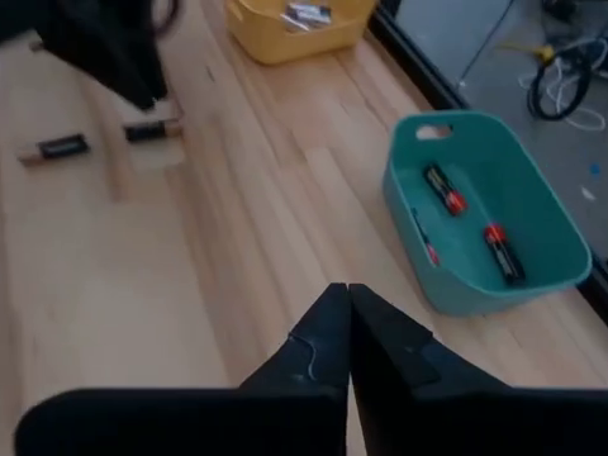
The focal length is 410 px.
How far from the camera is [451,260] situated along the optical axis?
320 mm

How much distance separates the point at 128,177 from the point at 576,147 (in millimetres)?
1964

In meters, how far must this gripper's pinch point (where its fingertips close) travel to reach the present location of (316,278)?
0.189

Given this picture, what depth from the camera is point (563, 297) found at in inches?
12.52

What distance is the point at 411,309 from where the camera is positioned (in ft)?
0.963

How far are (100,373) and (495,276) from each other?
11.11 inches

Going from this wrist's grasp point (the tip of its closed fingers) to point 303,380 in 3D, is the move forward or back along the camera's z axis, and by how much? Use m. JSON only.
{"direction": "back", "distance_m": 0.050}

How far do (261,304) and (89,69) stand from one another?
0.646 feet

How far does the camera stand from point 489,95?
6.123 feet

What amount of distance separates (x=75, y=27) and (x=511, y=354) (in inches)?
13.78

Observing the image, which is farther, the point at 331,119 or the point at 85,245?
the point at 331,119

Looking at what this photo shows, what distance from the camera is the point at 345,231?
32.3 cm

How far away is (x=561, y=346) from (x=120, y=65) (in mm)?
362

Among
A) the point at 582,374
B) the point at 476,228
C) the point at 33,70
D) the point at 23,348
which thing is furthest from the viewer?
the point at 33,70

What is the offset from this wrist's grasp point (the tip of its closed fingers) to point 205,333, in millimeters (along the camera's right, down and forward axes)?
(-73, 49, 155)

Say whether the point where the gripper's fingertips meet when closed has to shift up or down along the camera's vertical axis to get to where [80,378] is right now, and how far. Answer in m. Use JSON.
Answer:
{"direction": "down", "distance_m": 0.069}

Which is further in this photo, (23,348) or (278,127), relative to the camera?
(278,127)

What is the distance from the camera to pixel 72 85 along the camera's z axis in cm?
36.7

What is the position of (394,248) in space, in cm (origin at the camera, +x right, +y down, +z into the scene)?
(7.0, 1.6, 32.0)

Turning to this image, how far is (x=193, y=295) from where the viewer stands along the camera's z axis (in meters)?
0.277

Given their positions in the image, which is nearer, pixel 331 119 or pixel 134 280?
pixel 134 280

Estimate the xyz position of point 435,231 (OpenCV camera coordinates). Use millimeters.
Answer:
(106, 3, 332)

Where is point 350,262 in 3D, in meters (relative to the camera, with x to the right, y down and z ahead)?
(0.034, 0.026, 0.308)

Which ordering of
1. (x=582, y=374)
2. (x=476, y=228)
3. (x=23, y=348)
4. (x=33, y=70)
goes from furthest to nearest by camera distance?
1. (x=33, y=70)
2. (x=476, y=228)
3. (x=582, y=374)
4. (x=23, y=348)

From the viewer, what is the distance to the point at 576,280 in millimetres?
254

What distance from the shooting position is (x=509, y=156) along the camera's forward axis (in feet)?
1.053

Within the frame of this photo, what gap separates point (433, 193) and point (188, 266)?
211mm
